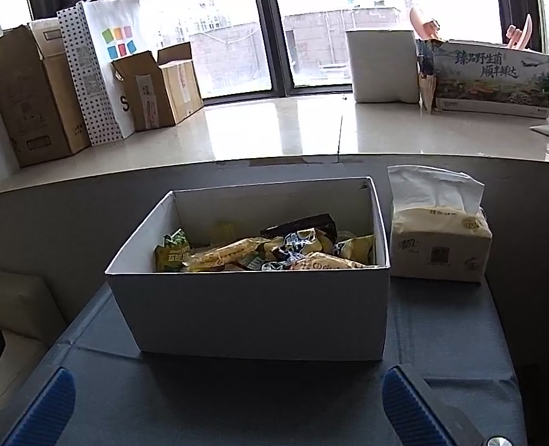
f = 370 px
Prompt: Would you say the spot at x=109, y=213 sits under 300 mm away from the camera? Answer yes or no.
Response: no

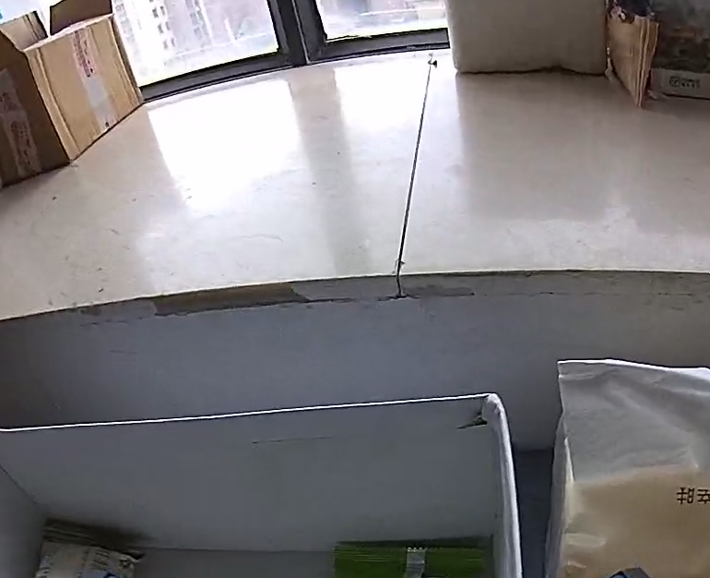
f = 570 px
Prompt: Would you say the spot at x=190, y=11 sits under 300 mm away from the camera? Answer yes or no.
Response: no

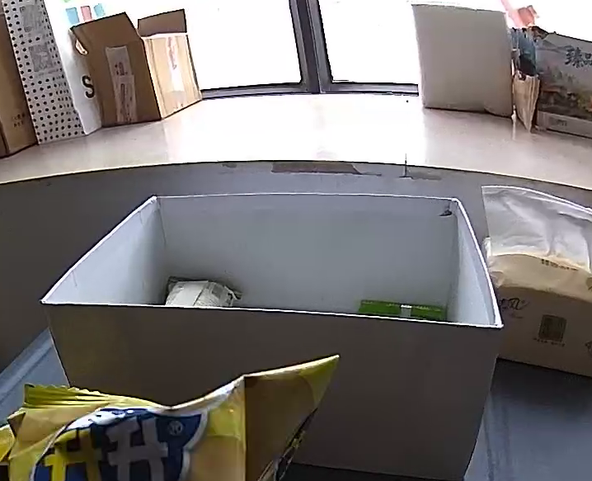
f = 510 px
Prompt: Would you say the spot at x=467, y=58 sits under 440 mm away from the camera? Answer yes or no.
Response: no

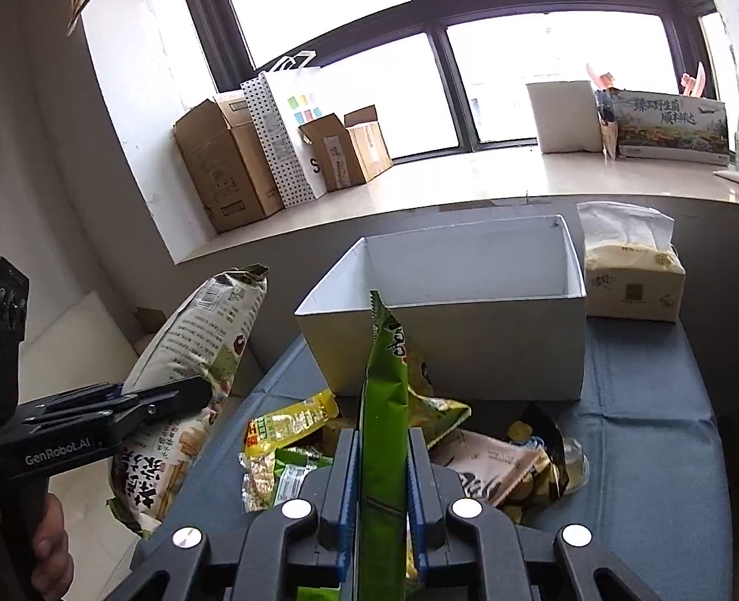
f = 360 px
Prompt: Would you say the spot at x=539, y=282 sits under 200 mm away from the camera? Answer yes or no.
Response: no

